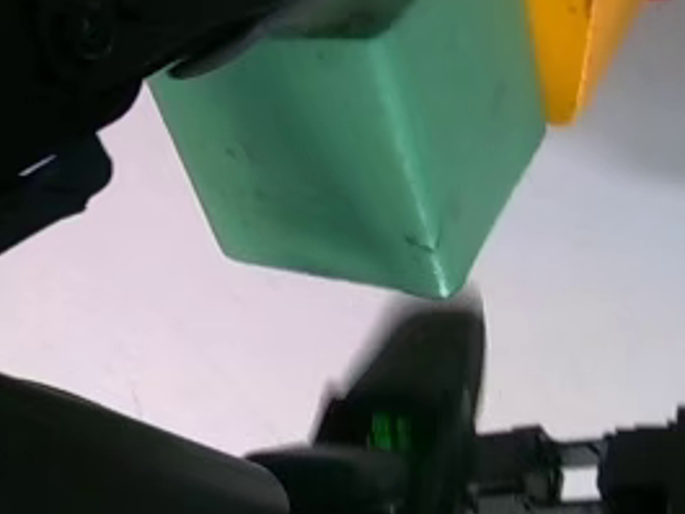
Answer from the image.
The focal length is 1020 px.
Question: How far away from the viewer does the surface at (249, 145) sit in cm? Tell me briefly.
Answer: 16.7 cm.

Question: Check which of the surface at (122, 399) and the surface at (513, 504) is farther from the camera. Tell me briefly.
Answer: Farther: the surface at (122, 399)

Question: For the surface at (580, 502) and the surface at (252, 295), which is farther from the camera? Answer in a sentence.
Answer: It's the surface at (252, 295).

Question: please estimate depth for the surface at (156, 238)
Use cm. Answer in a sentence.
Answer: It's 46.9 cm away.

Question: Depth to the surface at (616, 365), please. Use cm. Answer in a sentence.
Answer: The depth is 39.0 cm.

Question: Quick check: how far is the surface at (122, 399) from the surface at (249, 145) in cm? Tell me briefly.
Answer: roughly 46.9 cm

